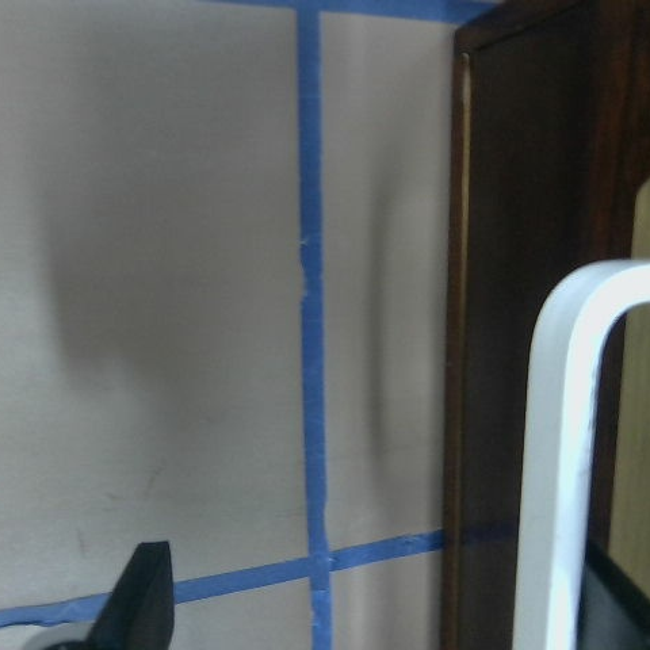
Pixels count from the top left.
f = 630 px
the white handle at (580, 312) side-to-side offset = 1.8 inches to the right
